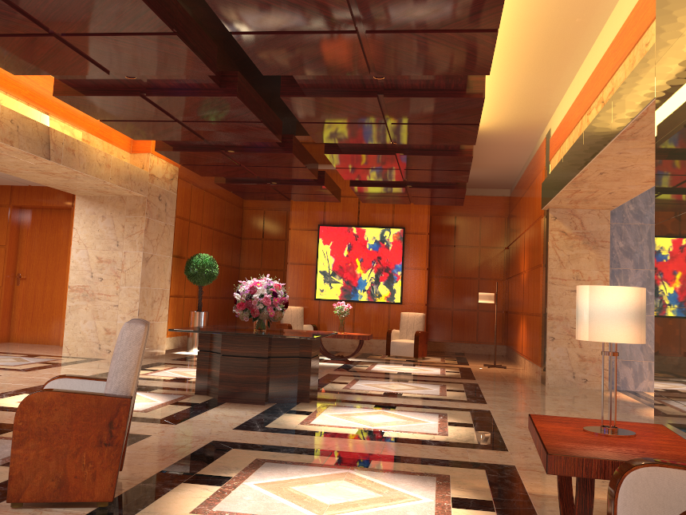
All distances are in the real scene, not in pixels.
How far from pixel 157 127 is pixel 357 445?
17.8ft

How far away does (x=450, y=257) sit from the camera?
18045 mm

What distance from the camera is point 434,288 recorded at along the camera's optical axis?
59.2 ft

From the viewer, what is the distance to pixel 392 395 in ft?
29.0

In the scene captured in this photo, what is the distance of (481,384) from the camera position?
1067 centimetres

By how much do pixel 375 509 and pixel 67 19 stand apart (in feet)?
14.5

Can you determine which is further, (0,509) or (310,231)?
(310,231)

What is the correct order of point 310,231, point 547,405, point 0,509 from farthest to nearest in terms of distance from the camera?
point 310,231 → point 547,405 → point 0,509

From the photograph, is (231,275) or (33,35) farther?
(231,275)

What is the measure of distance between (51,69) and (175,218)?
7340mm

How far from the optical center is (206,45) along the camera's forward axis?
6584 mm

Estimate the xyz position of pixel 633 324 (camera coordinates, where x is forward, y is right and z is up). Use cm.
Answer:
(351, 143, -33)

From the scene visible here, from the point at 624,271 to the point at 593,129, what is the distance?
425 cm

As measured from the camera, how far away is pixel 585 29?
757cm

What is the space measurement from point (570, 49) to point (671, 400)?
4870 millimetres

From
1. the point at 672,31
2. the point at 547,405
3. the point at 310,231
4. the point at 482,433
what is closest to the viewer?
the point at 672,31

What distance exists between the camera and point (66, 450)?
144 inches

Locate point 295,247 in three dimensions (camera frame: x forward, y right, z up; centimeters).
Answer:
(1638, -110, 23)

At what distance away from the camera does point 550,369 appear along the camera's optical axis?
10883 millimetres

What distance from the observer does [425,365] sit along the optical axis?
1358cm

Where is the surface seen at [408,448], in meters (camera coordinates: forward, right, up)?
(5.66, 0.52, -1.51)

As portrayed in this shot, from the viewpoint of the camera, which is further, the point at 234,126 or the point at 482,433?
the point at 234,126

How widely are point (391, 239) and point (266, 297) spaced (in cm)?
830
